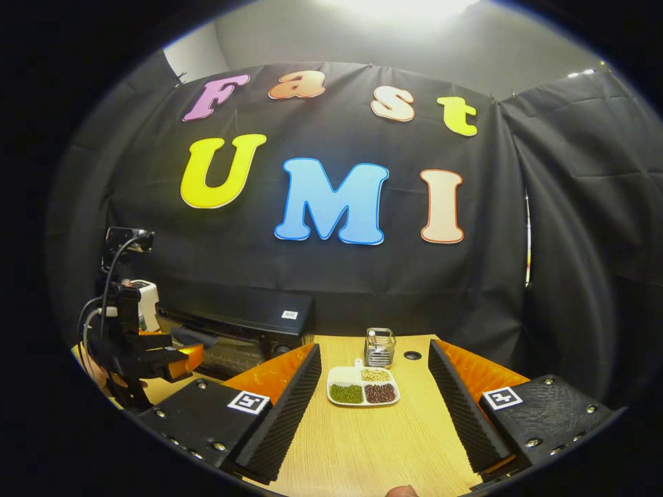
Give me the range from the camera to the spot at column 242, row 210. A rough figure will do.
Approx. 66 cm
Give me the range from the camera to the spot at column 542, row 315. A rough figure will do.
Approx. 50 cm
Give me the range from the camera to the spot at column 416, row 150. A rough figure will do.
Approx. 66 cm
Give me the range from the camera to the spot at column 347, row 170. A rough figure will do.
Approx. 65 cm
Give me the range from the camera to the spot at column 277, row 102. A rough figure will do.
Approx. 67 cm
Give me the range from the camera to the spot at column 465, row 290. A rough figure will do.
Approx. 66 cm
